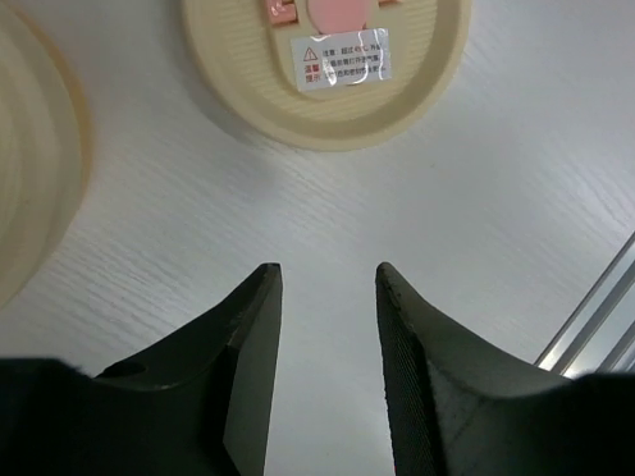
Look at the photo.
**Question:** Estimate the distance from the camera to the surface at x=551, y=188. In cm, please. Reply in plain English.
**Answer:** Its depth is about 25.9 cm.

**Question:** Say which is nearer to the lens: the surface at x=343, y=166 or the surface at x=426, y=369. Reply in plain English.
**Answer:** the surface at x=426, y=369

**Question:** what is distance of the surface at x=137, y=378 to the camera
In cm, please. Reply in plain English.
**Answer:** About 7.0 cm.

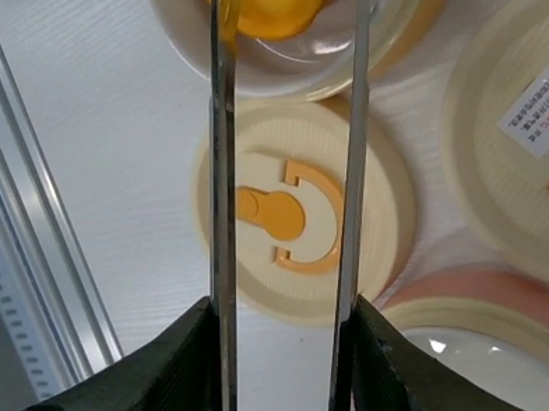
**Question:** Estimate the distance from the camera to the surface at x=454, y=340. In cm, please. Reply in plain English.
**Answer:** Its depth is about 18.8 cm.

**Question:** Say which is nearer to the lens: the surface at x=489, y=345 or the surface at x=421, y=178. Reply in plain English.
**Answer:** the surface at x=489, y=345

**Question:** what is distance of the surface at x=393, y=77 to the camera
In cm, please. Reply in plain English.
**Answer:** About 23.2 cm.

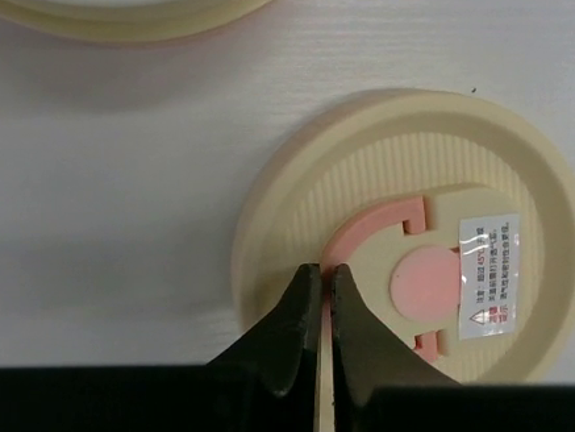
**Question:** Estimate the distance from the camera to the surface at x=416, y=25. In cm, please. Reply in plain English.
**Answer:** Its depth is about 15.3 cm.

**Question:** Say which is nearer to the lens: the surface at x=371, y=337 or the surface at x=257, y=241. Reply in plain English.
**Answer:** the surface at x=371, y=337

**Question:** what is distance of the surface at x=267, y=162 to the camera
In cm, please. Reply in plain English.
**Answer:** About 15.6 cm.

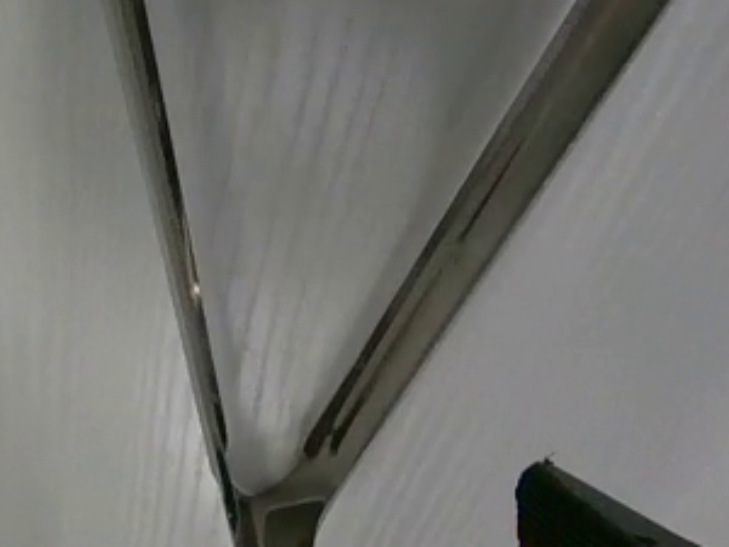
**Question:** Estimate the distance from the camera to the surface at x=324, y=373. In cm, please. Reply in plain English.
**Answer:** Its depth is about 20.9 cm.

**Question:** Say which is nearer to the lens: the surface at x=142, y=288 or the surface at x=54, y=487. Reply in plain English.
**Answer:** the surface at x=142, y=288

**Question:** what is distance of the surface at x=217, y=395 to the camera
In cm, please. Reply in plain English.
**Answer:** About 21.0 cm.

